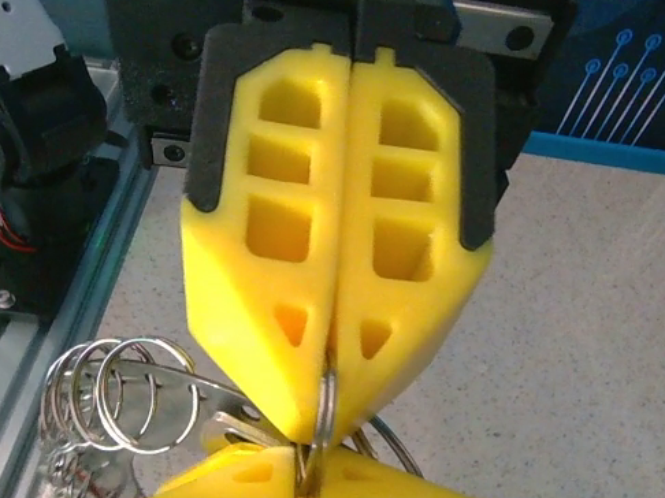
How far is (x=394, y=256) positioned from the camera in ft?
0.301

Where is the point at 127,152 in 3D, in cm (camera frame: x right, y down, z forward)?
(-20.9, -9.9, 53.9)

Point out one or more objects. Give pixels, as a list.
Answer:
- thin dark grey wire keyring [326, 404]

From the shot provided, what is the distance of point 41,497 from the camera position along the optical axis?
293 millimetres

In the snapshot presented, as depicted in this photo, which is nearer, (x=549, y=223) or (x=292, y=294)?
(x=292, y=294)

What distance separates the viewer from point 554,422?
1.323ft

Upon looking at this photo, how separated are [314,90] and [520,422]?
36.8 centimetres

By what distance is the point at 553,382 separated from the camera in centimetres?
43.0

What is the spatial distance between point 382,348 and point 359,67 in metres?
0.051

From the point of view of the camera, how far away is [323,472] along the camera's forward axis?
0.077 metres

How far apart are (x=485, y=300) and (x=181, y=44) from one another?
1.357 feet

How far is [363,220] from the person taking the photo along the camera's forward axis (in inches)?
3.42

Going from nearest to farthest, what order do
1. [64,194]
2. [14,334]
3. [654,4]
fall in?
[14,334], [64,194], [654,4]

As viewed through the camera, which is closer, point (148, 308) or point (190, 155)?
point (190, 155)

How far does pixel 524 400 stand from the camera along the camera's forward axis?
41.2 centimetres

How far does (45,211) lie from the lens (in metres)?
0.393

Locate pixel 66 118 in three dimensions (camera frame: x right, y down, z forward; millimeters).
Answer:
(-180, -88, 353)

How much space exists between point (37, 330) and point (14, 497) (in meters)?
0.122
